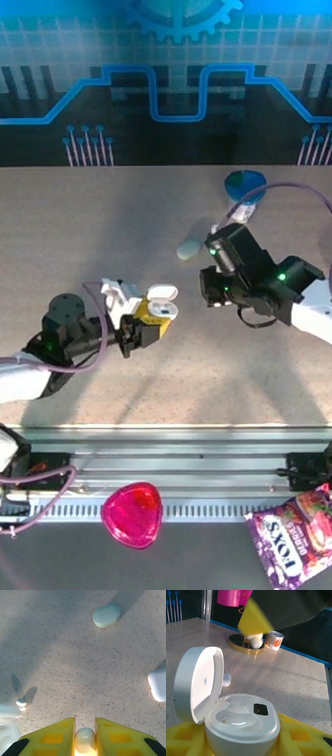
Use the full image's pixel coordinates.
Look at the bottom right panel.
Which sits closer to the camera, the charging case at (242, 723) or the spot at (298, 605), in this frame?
charging case at (242, 723)
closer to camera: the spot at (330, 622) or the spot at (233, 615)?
spot at (330, 622)
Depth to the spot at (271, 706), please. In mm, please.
87
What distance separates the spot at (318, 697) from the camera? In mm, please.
398
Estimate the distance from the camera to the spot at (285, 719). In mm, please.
81
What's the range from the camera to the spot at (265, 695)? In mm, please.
350
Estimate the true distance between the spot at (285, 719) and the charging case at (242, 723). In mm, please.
28
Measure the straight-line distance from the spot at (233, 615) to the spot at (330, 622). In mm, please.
469
